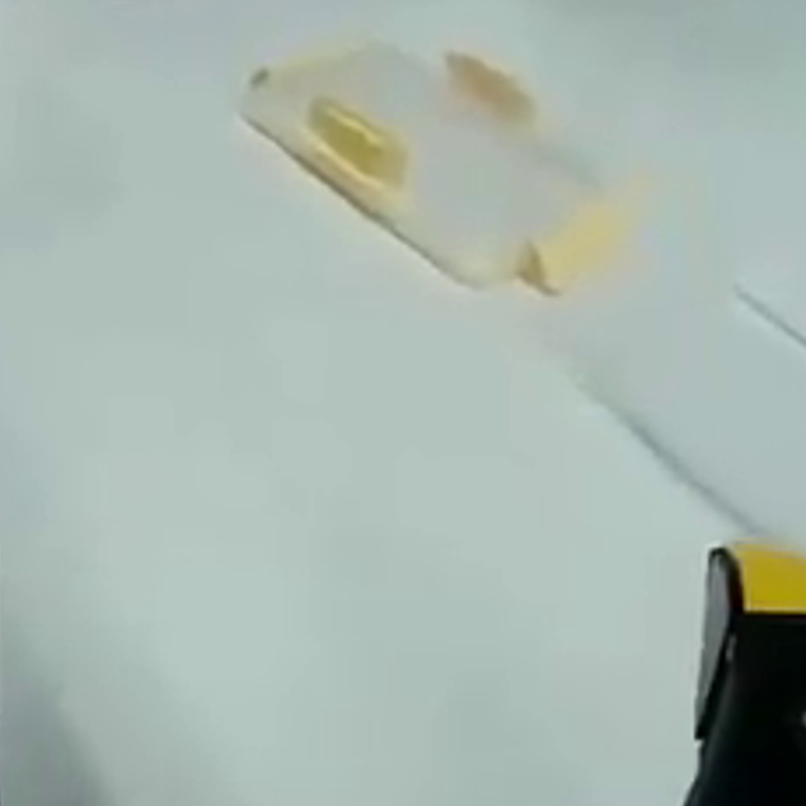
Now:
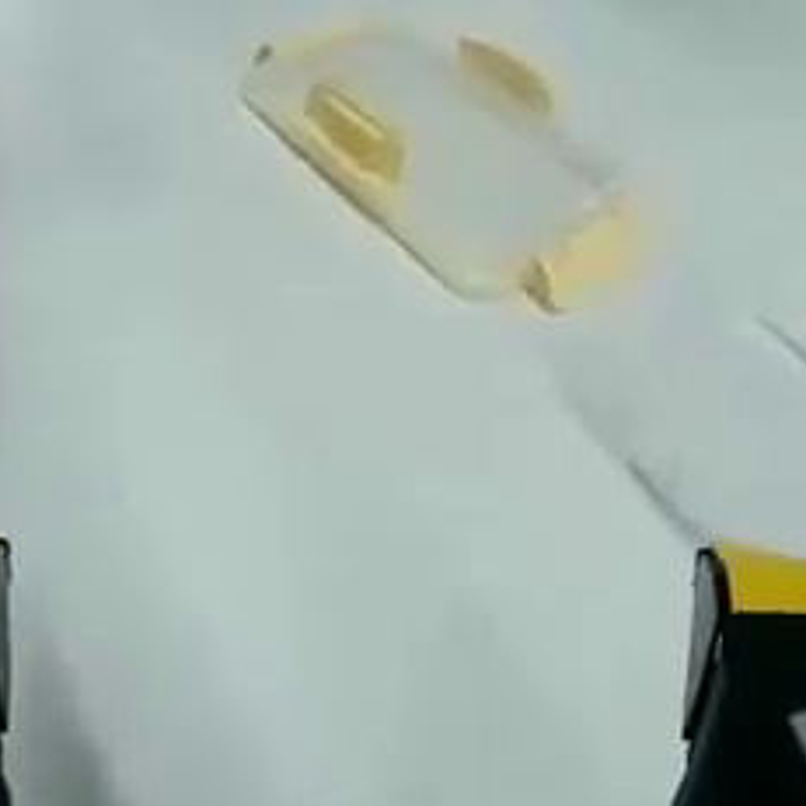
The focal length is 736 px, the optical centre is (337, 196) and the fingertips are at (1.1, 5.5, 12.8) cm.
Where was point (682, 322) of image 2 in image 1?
[668, 299]
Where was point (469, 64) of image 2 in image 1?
[457, 76]
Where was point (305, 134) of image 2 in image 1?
[307, 145]
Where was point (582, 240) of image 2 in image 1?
[573, 229]
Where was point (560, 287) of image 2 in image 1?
[554, 272]
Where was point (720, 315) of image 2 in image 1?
[705, 292]
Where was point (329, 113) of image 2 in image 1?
[331, 124]
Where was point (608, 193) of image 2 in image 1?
[595, 187]
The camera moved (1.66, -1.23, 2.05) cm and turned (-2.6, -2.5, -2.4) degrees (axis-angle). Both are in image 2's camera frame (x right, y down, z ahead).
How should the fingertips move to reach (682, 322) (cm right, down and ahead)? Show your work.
Same point in image 1: (668, 299)
Lens distortion: significant, but it mostly cancels in the depth
With the camera's turn undone = (668, 299) rotated by (2.6, 2.5, 2.4) degrees = (701, 282)
Parallax in y = 282 - 322 = -40 px
Pixels from centre = 282 - 196 = 86 px
Depth = (focal length * move down - pixels from centre * move ahead) / parallax = (736 * (-1.23) - 86 * 2.05) / (-40) = (-905.28 - 176.3) / (-40) = -1081.58 / (-40) = 27.0 cm
Right of the camera ~ 13.9 cm
Down from the camera ~ 5.1 cm
From the fingertips = (right, down, depth) - fingertips = (13.9, 5.1, 27.0) - (1.1, 5.5, 12.8) = (12.8, -0.4, 14.2) cm
Between the fingers? no
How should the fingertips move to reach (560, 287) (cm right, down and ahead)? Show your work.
Same point in image 1: (554, 272)
Lens distortion: small
With the camera's turn undone = (554, 272) rotated by (2.6, 2.5, 2.4) degrees = (586, 249)
Parallax in y = 249 - 287 = -38 px
Pixels from centre = 249 - 196 = 53 px
Depth = (focal length * move down - pixels from centre * move ahead) / parallax = (736 * (-1.23) - 53 * 2.05) / (-38) = (-905.28 - 108.65) / (-38) = -1013.93 / (-38) = 26.7 cm
Right of the camera ~ 8.4 cm
Down from the camera ~ 3.4 cm
From the fingertips = (right, down, depth) - fingertips = (8.4, 3.4, 26.7) - (1.1, 5.5, 12.8) = (7.3, -2.1, 13.9) cm
Between the fingers? no
